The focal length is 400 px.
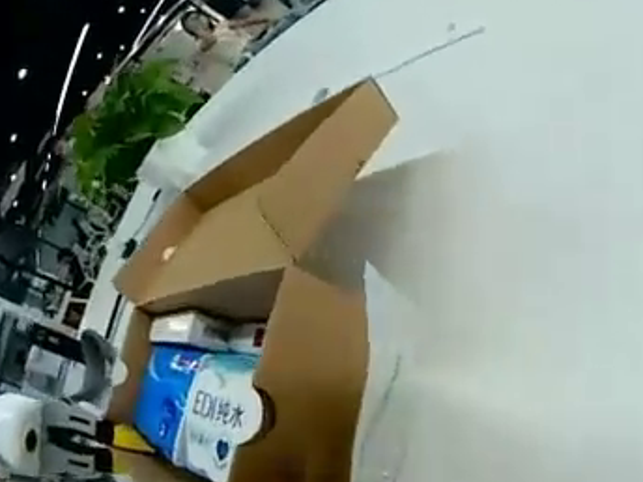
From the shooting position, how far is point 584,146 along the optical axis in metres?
0.202

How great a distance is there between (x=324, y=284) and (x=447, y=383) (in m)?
0.087

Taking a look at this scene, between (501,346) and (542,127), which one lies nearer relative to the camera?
(501,346)

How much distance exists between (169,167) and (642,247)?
83.5cm

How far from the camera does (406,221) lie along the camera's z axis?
0.285 meters

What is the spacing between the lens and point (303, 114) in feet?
1.049

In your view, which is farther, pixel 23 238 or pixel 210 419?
pixel 23 238

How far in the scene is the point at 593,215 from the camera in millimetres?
179

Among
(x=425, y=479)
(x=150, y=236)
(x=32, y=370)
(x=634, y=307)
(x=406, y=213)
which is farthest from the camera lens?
(x=32, y=370)

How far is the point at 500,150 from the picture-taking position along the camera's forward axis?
25.2 cm

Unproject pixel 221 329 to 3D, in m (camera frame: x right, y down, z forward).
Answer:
(-0.087, 0.074, 0.327)

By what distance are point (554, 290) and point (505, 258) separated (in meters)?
0.038

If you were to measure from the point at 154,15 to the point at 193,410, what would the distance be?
20.091ft

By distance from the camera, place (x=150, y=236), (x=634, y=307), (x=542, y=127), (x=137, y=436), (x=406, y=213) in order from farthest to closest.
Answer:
(x=150, y=236) > (x=137, y=436) > (x=406, y=213) > (x=542, y=127) > (x=634, y=307)

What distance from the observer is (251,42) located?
291.9 cm

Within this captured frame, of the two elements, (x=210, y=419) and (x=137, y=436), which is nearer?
(x=210, y=419)

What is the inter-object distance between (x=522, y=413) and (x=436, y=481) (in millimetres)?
58

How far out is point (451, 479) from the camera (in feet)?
0.538

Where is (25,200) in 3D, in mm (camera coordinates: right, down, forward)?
(-3953, -768, 4218)

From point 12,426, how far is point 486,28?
58.4cm

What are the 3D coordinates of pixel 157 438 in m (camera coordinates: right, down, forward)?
(-0.146, 0.164, 0.291)

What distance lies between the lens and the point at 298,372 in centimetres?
17.3

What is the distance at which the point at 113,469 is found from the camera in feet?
0.973
